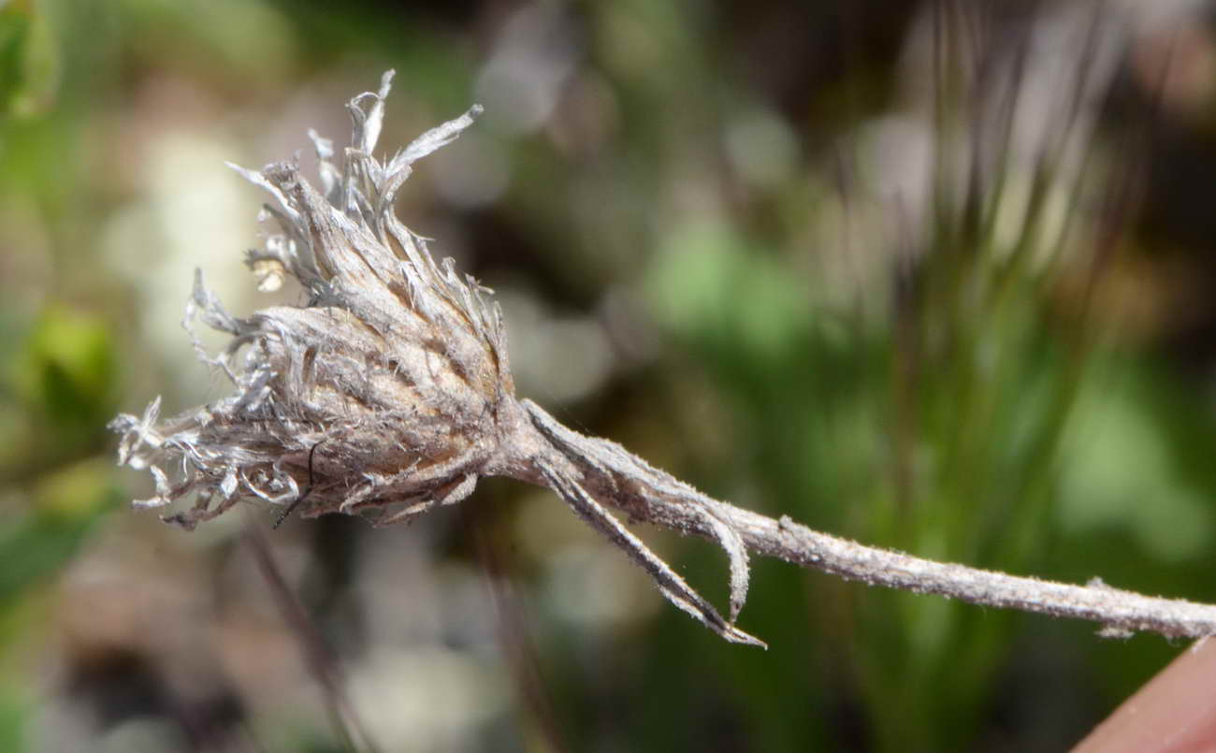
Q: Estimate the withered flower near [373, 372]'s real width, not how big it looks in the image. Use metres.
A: 0.017 metres.
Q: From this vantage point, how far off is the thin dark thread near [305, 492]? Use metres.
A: 0.059 metres.
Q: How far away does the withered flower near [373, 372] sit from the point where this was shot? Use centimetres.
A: 5.8 centimetres.
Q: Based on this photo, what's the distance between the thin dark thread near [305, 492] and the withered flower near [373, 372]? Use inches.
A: 0.2 inches.
